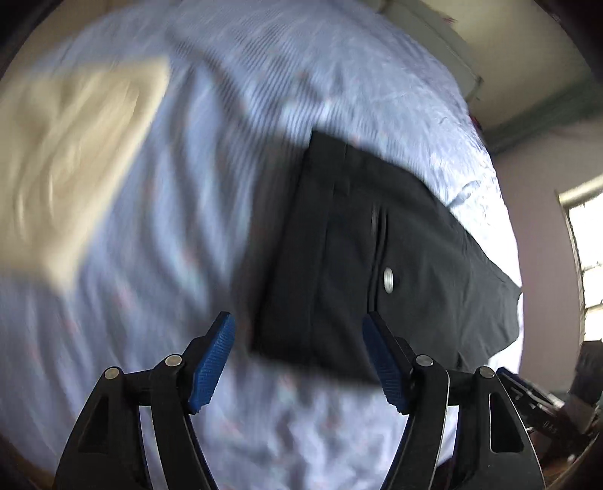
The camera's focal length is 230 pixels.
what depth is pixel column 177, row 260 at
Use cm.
I'd estimate 14.2 cm.
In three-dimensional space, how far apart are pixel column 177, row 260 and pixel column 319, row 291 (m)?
Close to 0.106 m.
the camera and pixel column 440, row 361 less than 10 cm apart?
Nope
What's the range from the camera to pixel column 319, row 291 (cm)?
Depth: 17.4 cm.
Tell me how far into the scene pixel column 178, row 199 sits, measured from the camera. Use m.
It's 0.149 m away.
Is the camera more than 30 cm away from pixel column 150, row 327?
Nope
